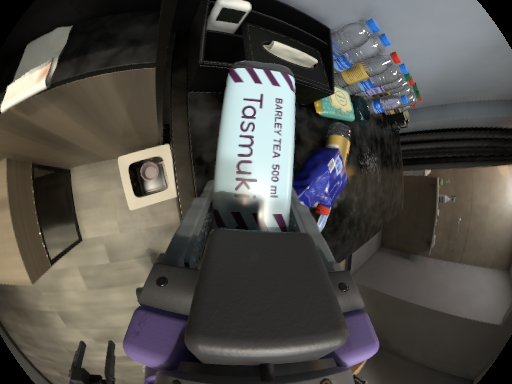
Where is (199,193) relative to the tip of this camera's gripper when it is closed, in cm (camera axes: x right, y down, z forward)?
(-8.6, 0.4, 10.6)

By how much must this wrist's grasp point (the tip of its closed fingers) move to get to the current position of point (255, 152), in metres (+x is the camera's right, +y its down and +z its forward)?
(0.005, -0.025, -0.053)

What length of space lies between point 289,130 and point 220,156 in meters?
0.052

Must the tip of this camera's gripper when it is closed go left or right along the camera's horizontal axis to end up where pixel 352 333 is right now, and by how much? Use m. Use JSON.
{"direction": "right", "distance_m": 0.036}

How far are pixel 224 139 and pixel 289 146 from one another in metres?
0.046

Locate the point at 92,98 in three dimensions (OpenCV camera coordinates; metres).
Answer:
(-0.306, -0.175, 0.194)

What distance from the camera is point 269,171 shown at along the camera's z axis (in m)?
0.117

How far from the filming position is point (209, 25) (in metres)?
0.170

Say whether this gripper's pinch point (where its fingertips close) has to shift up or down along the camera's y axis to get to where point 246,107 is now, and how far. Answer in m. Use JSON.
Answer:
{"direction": "up", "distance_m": 0.058}

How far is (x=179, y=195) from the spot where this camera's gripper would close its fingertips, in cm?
14.6

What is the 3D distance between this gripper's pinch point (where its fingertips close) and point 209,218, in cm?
5.9

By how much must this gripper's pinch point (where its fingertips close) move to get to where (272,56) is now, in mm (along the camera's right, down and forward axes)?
(33, -224, 64)

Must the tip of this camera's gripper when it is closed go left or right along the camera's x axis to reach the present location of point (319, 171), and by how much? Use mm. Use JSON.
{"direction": "right", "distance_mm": 131}

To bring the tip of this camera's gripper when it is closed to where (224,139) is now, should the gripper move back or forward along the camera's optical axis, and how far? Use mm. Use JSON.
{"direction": "back", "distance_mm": 52}

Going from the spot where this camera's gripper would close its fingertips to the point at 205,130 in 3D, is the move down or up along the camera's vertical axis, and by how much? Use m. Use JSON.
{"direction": "up", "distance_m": 0.101}

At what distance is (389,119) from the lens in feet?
2.287

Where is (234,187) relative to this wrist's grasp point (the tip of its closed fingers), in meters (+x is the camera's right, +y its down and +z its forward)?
(-0.009, -0.001, -0.054)

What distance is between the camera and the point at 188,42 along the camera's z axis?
239mm

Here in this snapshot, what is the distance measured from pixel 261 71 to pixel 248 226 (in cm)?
11.7

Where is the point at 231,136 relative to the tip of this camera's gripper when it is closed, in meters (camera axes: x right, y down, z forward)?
(-0.011, -0.036, -0.054)
